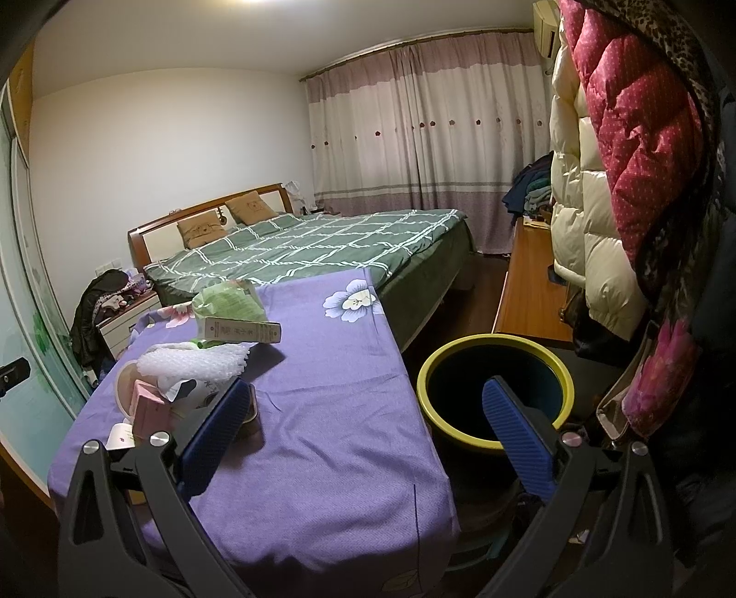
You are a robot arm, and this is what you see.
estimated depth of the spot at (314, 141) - 3.34 m.
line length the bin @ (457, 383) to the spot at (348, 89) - 3.64 m.
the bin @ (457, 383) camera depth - 0.46 m.
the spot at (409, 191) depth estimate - 3.05 m.
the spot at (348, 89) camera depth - 2.79 m.
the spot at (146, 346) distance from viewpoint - 0.49 m.
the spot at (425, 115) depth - 2.55 m.
